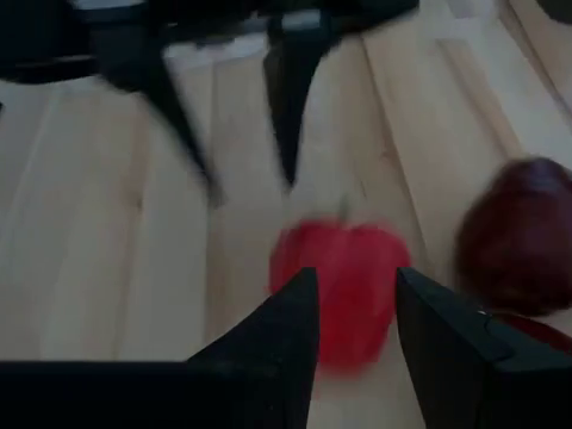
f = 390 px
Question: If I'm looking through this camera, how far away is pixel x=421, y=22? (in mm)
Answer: 352 mm.

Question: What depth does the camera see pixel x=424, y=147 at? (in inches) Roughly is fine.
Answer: 11 in.

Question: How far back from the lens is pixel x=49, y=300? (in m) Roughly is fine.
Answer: 0.24 m.

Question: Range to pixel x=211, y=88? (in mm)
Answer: 329 mm.

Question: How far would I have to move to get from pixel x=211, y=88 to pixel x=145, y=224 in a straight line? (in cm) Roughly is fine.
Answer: 13 cm.

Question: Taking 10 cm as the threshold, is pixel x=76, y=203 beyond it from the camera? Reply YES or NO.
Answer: YES.

